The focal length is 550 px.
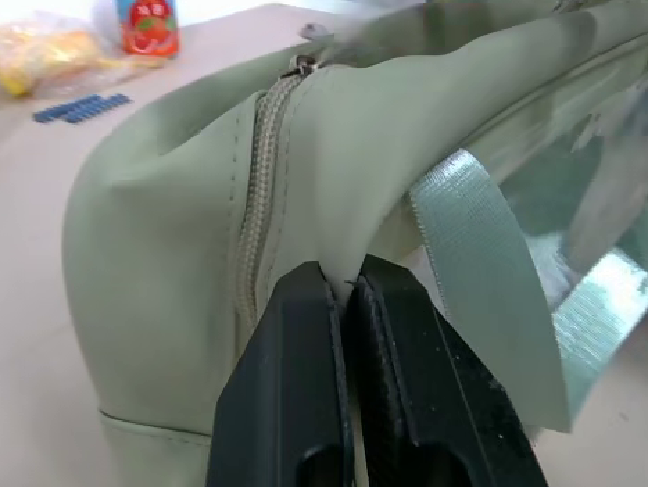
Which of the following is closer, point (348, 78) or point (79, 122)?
point (348, 78)

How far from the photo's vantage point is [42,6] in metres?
0.574

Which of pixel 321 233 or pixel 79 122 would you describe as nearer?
pixel 321 233

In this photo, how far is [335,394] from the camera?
6.4 cm

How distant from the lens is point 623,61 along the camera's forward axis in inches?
6.84

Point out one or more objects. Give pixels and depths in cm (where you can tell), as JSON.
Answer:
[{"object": "pale webbing handle", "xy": [497, 287]}, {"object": "yellow packet", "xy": [40, 53], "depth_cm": 50.4}, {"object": "zipper", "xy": [262, 179], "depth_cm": 11.1}]

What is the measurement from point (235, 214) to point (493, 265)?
5.3 cm

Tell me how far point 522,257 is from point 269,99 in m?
0.061

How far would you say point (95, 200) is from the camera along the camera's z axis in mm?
127

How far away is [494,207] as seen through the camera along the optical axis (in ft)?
0.351

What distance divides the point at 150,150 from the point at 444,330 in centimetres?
8.8

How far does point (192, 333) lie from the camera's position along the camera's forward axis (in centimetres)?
13.0

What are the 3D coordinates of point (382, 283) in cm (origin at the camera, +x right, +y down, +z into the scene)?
(0.8, 0.6, 7.9)

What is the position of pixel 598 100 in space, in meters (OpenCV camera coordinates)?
(0.083, -0.043, 0.170)

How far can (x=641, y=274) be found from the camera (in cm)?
22.1

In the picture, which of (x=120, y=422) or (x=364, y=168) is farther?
(x=120, y=422)

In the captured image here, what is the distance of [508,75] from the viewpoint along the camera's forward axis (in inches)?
4.74
